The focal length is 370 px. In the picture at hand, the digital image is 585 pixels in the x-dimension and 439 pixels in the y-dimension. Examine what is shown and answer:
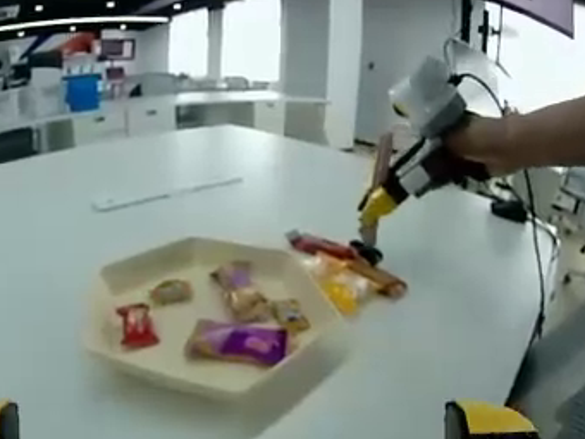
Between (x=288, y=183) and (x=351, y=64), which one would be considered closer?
(x=288, y=183)

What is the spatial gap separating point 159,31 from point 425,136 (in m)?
6.595

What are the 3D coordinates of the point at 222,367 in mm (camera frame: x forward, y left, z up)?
(254, 50, -111)

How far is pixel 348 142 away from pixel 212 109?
196.3 centimetres

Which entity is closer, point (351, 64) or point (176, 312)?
point (176, 312)

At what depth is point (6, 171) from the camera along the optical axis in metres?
0.743

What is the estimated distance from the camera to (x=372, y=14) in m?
4.718

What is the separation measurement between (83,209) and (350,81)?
4403 mm

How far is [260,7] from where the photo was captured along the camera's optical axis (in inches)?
206.41

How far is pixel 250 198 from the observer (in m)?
0.624

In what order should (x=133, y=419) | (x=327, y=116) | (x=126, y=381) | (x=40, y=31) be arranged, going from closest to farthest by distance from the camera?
1. (x=133, y=419)
2. (x=126, y=381)
3. (x=327, y=116)
4. (x=40, y=31)

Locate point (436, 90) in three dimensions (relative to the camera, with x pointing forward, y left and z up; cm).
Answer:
(35.5, -15.9, 13.9)

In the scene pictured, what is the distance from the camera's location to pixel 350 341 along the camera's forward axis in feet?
1.009

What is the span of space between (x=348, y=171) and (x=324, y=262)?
50.5cm

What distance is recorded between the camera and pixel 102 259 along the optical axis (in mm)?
391

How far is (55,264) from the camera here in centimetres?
36.6

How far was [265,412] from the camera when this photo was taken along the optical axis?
0.226m
